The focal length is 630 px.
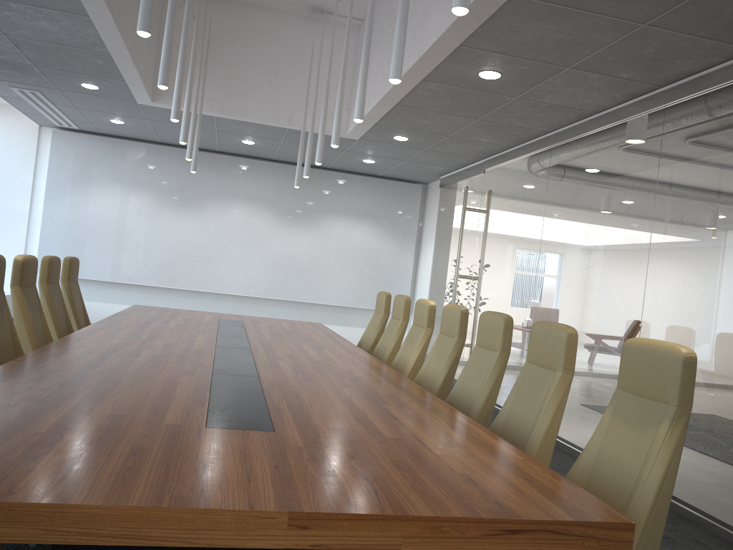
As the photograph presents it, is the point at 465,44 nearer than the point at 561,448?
Yes

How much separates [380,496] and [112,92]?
297 inches

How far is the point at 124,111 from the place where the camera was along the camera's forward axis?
9.03m

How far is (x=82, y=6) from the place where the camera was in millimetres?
5271

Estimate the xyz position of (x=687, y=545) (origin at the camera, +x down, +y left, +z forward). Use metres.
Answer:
(1.81, -2.16, 4.26)

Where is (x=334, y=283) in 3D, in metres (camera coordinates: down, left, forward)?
(0.17, 0.60, 11.87)

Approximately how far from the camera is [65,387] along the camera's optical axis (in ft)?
9.24

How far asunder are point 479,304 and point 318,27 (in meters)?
4.46

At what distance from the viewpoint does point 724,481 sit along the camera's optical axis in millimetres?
4490

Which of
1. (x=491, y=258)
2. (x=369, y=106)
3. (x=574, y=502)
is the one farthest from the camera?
(x=491, y=258)

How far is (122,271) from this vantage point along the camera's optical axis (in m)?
11.1

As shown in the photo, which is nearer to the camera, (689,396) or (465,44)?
(689,396)

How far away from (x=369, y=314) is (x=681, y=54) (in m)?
8.14

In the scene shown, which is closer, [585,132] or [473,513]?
[473,513]

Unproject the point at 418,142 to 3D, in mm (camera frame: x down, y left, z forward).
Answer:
(-1845, -725, 8867)

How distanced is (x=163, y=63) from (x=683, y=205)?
4.16 meters

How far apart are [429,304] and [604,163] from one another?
7.81ft

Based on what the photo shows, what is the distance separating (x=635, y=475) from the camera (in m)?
2.71

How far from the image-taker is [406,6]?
349cm

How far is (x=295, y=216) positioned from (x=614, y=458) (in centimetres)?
934

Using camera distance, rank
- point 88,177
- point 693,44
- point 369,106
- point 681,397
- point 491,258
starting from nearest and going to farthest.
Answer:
point 681,397 < point 693,44 < point 369,106 < point 491,258 < point 88,177

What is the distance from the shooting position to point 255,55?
8545 millimetres

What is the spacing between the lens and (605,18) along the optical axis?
4386 millimetres
